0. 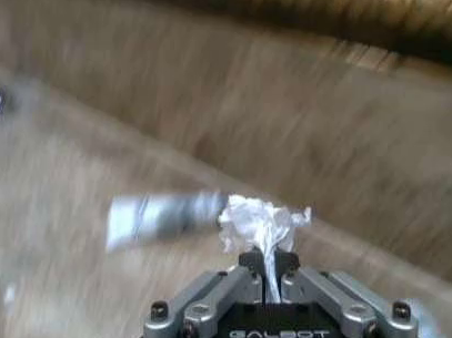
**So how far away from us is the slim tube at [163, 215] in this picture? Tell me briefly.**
Around 0.337 m.

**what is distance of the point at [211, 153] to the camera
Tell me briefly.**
Roughly 0.390 m from the viewpoint.

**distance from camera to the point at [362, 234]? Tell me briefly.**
Somewhere near 0.309 m.

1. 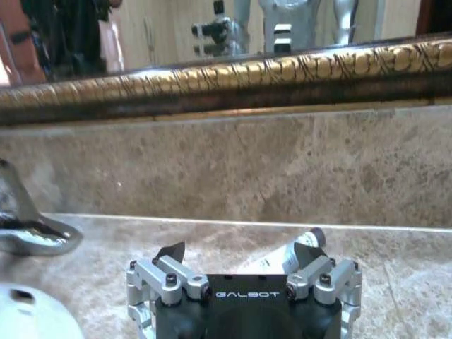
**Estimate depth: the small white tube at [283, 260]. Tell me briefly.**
Looks like 0.265 m.

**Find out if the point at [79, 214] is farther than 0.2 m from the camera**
yes

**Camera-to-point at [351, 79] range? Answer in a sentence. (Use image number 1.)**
It's about 0.261 m away.

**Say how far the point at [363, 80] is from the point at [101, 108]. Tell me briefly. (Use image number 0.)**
Roughly 0.347 m.

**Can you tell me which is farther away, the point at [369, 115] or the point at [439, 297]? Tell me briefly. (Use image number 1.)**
The point at [369, 115], I'd say.

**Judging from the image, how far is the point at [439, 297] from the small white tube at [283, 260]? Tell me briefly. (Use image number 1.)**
Roughly 0.153 m.

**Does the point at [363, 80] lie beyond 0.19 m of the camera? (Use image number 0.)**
yes

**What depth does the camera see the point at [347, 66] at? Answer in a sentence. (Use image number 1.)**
The depth is 0.255 m.

